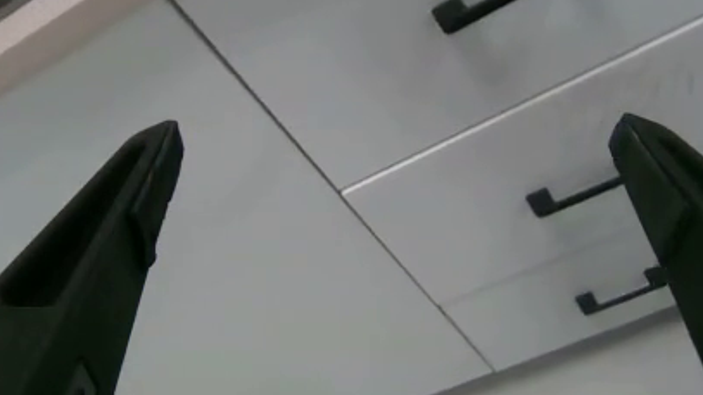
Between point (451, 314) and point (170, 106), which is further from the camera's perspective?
point (451, 314)

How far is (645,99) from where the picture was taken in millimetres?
453

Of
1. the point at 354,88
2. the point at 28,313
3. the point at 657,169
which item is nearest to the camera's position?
the point at 28,313

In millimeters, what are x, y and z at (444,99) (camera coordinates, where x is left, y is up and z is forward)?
(-70, 75, 428)

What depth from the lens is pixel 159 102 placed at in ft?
1.30

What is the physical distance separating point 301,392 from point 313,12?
49.5 cm

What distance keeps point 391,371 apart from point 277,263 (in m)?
0.26

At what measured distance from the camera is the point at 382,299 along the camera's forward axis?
0.59 m

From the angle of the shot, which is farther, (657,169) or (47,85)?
(47,85)

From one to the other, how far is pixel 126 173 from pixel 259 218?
38.0 cm

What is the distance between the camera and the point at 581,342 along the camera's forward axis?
2.670ft

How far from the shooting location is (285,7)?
0.36 meters

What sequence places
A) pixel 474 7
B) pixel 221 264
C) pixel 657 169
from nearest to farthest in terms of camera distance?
pixel 657 169 < pixel 474 7 < pixel 221 264

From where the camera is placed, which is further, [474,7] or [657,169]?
[474,7]

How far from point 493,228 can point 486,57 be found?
18.9cm

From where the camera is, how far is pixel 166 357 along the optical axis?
61.6 centimetres

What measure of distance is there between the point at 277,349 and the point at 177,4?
40.5 cm

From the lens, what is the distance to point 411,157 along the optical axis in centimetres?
46.5

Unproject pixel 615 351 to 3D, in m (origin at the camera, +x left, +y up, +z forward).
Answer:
(-0.366, -0.213, 0.789)

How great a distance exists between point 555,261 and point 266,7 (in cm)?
40.1

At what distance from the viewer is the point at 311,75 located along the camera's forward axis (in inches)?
15.68

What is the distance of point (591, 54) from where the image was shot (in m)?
0.42

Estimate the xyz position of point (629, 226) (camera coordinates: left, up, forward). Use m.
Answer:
(-0.281, -0.030, 0.569)
